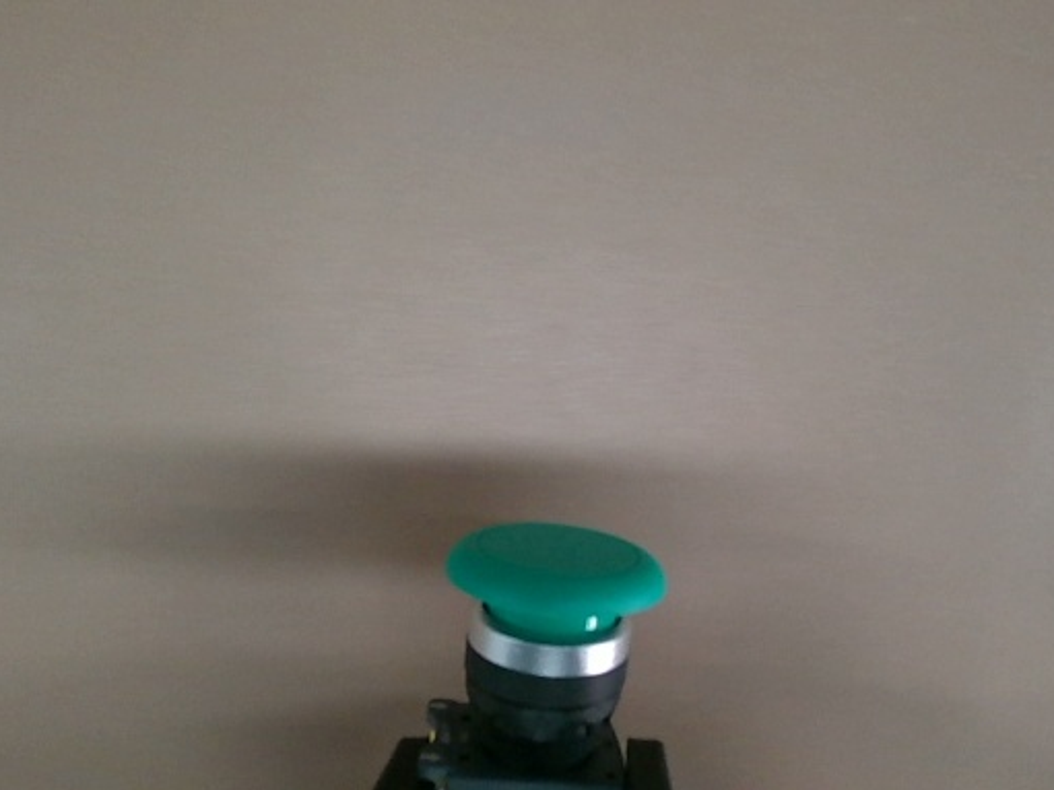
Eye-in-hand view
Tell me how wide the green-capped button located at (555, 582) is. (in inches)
1.4 in
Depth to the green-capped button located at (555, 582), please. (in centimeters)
13.4 cm
